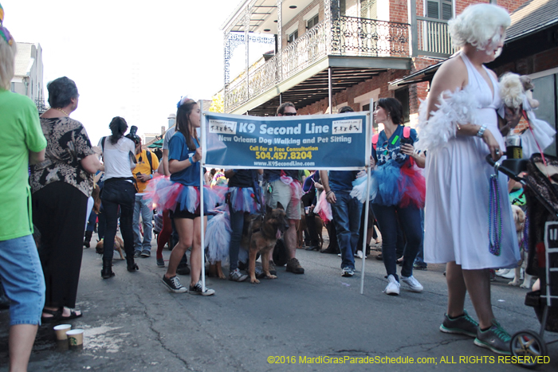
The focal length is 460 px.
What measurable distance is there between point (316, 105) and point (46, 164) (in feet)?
59.8

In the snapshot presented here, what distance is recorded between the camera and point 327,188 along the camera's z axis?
6.40 metres

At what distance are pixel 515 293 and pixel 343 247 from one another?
216 centimetres

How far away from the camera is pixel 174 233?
7867 millimetres

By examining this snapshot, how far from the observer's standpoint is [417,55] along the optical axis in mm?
15016

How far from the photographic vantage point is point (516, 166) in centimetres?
288

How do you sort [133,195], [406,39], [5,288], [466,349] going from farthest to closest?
[406,39] > [133,195] > [466,349] > [5,288]

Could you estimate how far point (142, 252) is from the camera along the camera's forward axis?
28.7ft

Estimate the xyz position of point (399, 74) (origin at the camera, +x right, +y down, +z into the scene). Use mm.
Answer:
(4031, -3725, 15328)

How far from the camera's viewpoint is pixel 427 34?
15367mm

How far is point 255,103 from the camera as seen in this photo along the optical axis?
829 inches

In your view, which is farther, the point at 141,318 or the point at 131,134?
the point at 131,134

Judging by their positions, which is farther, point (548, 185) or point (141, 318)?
point (141, 318)

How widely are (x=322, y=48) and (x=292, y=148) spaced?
1256cm

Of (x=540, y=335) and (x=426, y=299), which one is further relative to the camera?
(x=426, y=299)

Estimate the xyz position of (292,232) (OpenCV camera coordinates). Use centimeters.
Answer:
(19, 67, 670)

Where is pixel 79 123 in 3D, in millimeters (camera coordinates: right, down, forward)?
(-1845, -582, 4242)

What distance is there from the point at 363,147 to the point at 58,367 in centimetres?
360

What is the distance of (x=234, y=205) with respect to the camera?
5.99 meters

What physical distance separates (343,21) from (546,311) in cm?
1360

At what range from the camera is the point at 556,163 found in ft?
9.52

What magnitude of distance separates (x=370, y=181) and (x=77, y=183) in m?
3.08

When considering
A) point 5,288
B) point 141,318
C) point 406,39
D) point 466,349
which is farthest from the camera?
point 406,39
